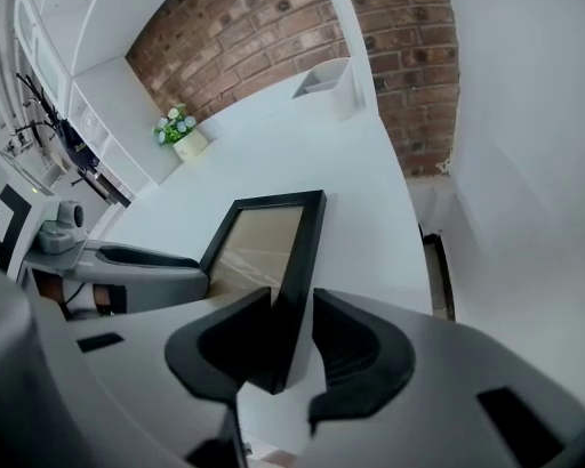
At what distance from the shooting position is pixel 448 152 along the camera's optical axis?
0.459m

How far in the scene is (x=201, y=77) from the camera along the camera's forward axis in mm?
418

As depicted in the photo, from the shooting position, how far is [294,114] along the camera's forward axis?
357 mm

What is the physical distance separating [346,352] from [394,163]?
0.171 metres

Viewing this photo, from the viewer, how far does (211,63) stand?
0.373m

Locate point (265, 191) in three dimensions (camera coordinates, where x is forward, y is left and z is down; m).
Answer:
(0.222, 0.036, -0.057)

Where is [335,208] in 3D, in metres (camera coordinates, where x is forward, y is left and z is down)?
(0.158, -0.040, -0.024)

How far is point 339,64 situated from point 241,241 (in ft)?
1.189

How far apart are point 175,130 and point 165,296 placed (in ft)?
1.959

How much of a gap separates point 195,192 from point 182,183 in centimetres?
13.8

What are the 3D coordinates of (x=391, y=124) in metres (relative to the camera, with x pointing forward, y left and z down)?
(0.449, -0.330, -0.349)

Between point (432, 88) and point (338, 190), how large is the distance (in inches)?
21.16

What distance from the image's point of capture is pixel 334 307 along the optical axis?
87 mm

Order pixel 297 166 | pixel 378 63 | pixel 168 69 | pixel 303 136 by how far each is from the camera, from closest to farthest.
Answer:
1. pixel 297 166
2. pixel 303 136
3. pixel 378 63
4. pixel 168 69

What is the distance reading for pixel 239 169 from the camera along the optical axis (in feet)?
0.982

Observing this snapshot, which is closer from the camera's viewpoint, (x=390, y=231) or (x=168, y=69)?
(x=390, y=231)

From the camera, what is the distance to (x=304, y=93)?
257 mm

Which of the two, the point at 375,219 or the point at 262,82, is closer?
the point at 375,219

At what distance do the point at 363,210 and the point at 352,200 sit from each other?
17mm

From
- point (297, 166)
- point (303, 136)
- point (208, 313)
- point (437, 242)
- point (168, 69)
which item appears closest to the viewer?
point (208, 313)

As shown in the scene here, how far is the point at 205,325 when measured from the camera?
2.59 inches

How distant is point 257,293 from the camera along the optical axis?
10.9 cm

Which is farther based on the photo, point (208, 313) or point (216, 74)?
point (216, 74)
